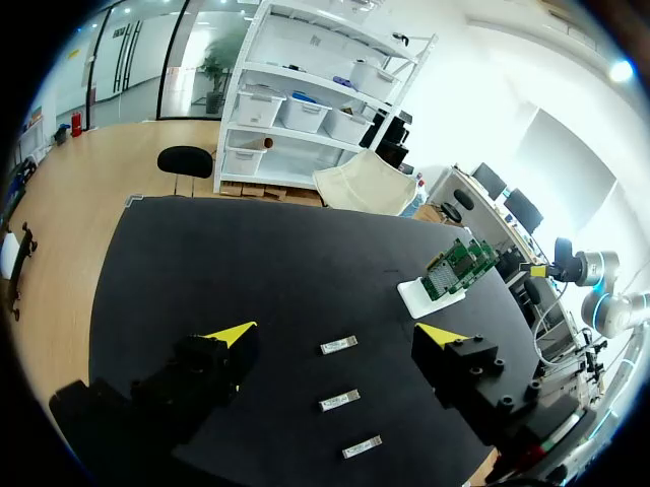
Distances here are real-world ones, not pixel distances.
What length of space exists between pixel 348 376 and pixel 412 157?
8.763 feet

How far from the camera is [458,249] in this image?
33.1 centimetres

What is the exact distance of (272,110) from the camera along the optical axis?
3.485 feet

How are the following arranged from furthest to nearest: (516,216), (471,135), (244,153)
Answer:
(471,135) → (516,216) → (244,153)

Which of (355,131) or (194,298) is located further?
(355,131)

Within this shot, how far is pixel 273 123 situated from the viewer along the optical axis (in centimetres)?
121.2

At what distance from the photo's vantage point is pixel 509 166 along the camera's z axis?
2.262m

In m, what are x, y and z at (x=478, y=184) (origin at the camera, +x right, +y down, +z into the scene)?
(2.214, -0.989, 2.643)

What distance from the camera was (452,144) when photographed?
230.3 cm

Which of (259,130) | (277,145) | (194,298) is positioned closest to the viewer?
(194,298)

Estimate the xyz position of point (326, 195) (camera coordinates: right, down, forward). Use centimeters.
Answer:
(-5.1, -32.4, 127.8)

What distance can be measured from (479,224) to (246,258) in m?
3.383

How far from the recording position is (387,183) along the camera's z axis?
4.468 feet

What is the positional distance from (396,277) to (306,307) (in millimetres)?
217

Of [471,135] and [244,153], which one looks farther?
[471,135]

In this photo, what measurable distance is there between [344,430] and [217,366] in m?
0.235

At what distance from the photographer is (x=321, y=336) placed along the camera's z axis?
0.920 feet

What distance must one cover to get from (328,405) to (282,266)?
0.715ft

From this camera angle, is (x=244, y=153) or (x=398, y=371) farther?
(x=244, y=153)

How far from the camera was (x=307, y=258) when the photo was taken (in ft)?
1.206

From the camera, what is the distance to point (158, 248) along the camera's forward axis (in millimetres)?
243

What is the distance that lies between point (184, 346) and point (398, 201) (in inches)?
54.96

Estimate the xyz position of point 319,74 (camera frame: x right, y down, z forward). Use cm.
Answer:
(-12.3, -138.1, 128.1)
